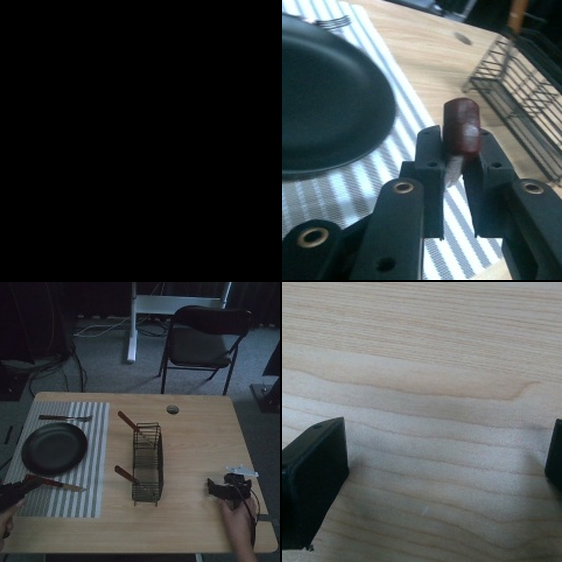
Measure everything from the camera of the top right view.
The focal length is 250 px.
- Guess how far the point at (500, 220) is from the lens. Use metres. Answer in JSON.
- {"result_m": 0.081}
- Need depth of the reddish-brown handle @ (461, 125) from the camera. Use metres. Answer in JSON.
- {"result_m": 0.083}
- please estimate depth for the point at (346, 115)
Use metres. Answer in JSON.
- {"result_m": 0.259}
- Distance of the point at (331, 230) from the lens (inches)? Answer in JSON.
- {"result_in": 2.3}
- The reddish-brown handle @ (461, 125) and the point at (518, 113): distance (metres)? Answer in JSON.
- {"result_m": 0.375}
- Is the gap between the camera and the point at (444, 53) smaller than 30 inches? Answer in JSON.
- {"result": true}
